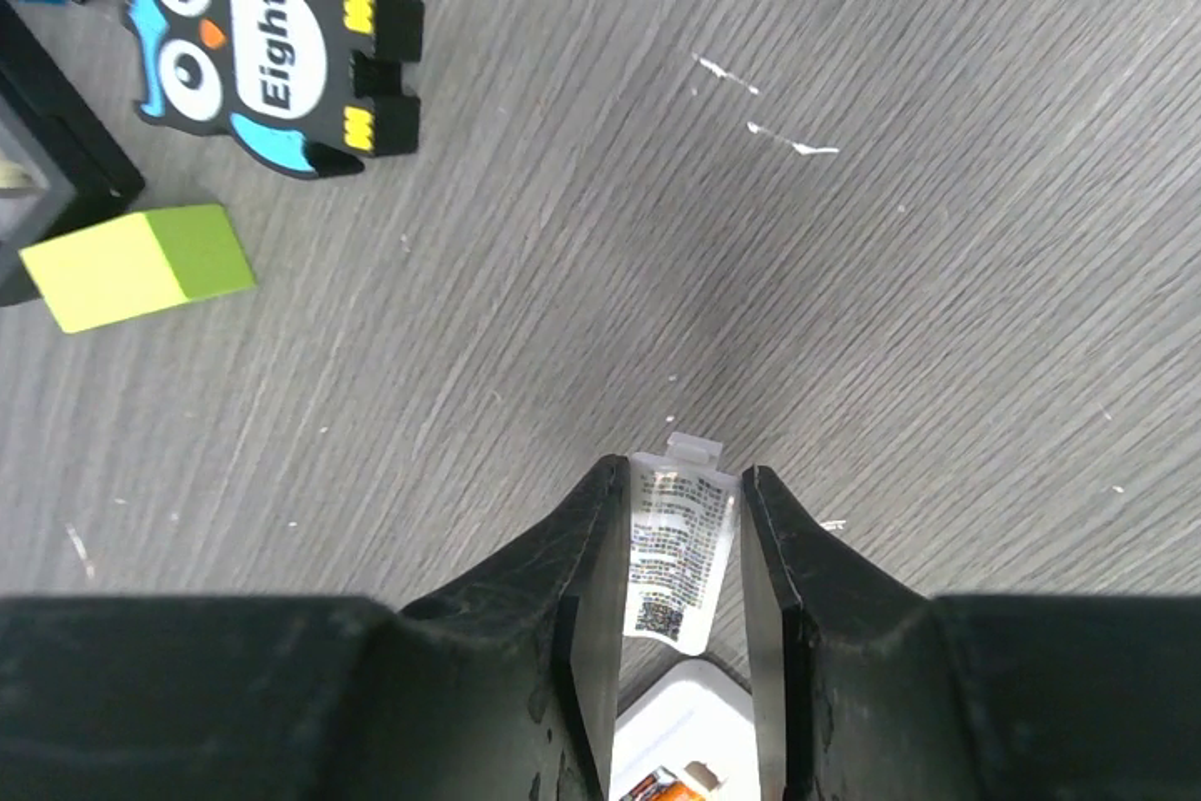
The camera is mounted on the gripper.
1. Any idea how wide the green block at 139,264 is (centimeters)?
2.6 cm.
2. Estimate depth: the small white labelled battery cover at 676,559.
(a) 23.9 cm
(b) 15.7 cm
b
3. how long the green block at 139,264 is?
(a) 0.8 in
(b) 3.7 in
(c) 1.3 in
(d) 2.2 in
d
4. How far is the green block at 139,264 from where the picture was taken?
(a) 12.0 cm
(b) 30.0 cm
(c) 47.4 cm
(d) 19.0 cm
d
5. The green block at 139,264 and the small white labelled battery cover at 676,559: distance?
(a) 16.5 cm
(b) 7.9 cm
a
